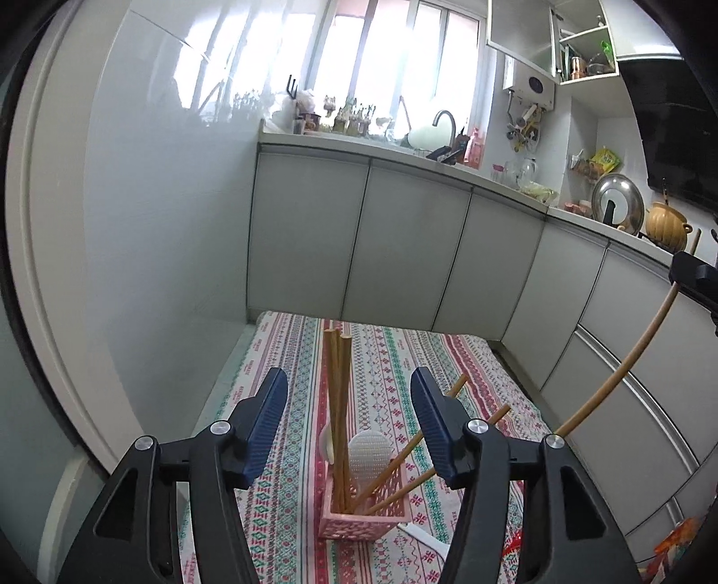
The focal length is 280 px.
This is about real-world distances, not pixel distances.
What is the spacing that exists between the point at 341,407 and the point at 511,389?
0.51 meters

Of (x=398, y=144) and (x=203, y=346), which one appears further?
(x=398, y=144)

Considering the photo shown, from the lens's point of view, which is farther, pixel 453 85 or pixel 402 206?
pixel 453 85

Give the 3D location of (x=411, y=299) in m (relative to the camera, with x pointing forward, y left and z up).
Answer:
(1.119, -0.251, 0.015)

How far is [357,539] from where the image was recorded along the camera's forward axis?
0.23 meters

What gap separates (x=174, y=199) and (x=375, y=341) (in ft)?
1.74

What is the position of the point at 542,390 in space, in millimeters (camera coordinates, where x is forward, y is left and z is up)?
(890, -784, -356)

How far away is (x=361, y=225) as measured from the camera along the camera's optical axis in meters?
0.98

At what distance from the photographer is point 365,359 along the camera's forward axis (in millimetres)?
563

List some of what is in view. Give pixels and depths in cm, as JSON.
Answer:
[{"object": "striped tablecloth", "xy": [395, 360], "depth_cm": 57.8}, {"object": "pink basket", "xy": [362, 520], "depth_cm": 18.0}]

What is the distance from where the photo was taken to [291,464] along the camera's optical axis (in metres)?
0.31

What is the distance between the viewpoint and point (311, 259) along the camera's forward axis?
1029 mm

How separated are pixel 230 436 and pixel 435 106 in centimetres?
185.5

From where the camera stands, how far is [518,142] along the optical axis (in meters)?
1.27

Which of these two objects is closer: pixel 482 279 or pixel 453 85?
pixel 482 279

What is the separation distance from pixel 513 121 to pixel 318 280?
1.52 meters

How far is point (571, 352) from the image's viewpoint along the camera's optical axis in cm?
76.9

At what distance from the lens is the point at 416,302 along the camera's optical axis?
112.5 cm
